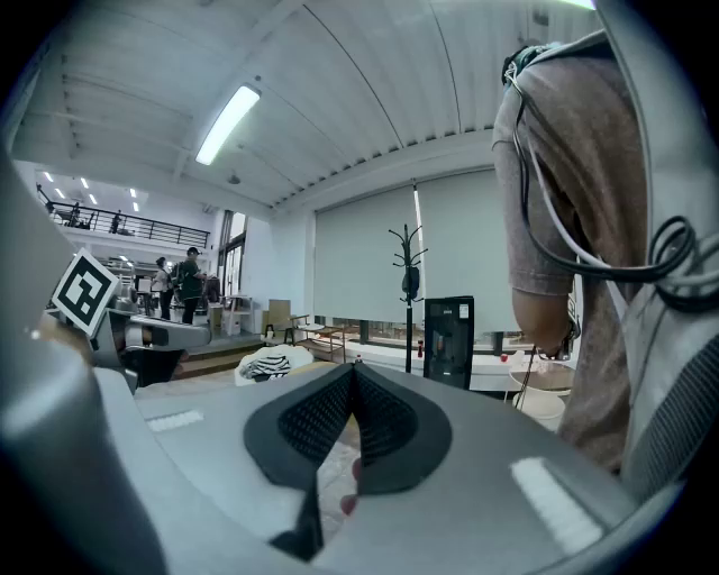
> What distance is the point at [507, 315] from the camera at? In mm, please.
Approx. 1334 mm
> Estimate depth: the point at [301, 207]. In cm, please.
Approx. 261 cm
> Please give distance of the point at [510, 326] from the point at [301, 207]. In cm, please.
Approx. 321 cm
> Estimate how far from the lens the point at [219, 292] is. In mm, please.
Approx. 4788 mm
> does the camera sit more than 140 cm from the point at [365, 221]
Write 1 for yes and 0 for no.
1
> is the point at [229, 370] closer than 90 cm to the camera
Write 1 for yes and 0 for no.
0
